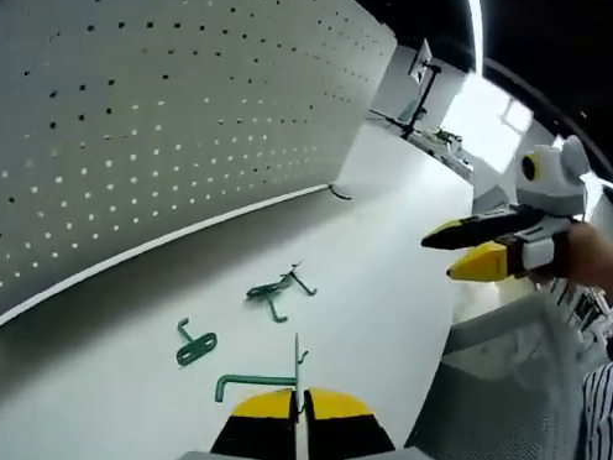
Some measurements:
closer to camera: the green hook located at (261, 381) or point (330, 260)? green hook located at (261, 381)
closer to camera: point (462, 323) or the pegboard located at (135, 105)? pegboard located at (135, 105)
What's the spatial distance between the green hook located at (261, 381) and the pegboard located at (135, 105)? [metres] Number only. 0.28
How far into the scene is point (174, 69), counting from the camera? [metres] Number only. 0.18
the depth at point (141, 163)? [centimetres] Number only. 22
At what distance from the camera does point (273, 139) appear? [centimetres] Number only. 35
